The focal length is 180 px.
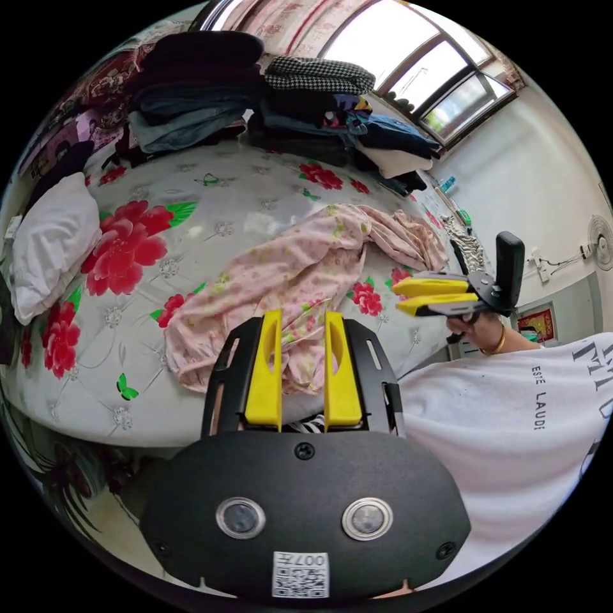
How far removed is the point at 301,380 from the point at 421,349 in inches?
13.32

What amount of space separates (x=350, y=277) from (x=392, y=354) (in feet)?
0.592

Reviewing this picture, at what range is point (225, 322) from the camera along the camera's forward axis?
21.8 centimetres

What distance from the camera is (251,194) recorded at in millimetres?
323

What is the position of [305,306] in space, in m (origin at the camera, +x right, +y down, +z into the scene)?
(-0.005, -0.007, 0.243)

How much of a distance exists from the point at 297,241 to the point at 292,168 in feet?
1.063

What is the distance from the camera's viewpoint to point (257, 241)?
29.5 centimetres

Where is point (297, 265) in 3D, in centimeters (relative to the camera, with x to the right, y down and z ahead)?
(-1.8, -7.0, 26.7)

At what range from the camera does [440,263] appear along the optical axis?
0.544 metres

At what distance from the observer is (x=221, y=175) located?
0.306 metres

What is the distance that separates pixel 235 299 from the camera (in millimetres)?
224

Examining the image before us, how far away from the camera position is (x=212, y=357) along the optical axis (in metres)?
0.203

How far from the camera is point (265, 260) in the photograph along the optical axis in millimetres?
247

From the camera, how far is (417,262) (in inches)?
18.87

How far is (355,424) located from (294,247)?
0.247 m

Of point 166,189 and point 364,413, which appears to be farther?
point 166,189

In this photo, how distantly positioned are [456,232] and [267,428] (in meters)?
1.288

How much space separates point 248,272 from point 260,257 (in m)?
0.029

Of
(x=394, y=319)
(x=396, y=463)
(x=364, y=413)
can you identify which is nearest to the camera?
(x=396, y=463)

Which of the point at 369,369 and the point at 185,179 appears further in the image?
the point at 185,179

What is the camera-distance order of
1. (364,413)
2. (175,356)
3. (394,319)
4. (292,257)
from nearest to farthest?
(364,413), (175,356), (292,257), (394,319)

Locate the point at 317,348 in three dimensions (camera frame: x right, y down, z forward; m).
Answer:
(0.012, 0.051, 0.244)

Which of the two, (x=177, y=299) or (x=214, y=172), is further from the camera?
(x=214, y=172)
